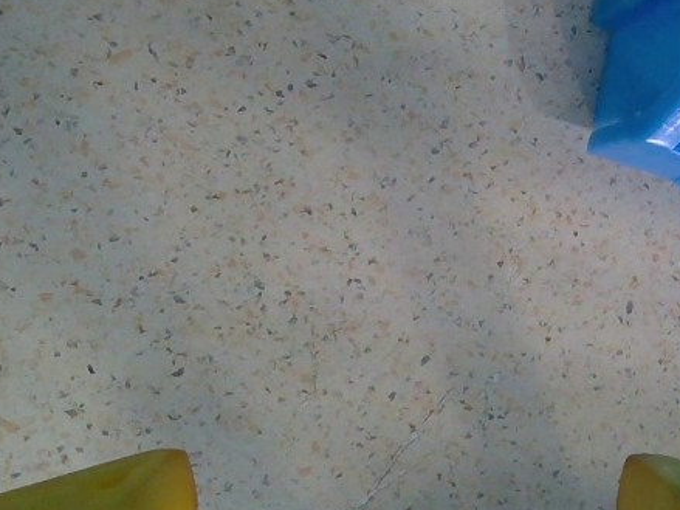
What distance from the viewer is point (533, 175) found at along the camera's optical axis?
24.2cm

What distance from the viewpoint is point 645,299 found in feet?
0.83

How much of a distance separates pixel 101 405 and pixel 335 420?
0.08 m

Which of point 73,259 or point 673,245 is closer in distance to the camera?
point 73,259

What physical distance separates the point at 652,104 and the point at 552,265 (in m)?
0.08

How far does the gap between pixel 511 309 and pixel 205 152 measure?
0.13m

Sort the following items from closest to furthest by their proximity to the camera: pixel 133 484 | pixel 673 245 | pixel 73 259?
pixel 133 484 < pixel 73 259 < pixel 673 245

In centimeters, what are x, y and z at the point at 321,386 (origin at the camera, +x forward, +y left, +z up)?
(22.7, 0.7, -4.9)

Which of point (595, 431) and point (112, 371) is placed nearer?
point (112, 371)

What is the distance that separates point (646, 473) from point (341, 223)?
0.16 metres

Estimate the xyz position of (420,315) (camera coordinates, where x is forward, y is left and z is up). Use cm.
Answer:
(23.4, -3.2, -2.4)

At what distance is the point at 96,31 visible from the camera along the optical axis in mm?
213

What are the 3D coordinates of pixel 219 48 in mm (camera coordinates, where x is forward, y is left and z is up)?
(220, 43, 73)

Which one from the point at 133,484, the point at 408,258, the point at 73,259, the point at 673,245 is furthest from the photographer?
the point at 673,245

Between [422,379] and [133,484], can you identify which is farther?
[422,379]

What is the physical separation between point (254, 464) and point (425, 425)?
0.218 ft

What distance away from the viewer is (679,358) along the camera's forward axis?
0.838 ft

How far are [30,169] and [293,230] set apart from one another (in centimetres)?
8.9

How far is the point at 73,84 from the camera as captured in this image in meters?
0.21

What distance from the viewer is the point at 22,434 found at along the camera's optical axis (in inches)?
8.25

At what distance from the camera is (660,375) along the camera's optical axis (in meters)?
0.25

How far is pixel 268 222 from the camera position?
22.3 cm

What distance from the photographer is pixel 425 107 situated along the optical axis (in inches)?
9.19
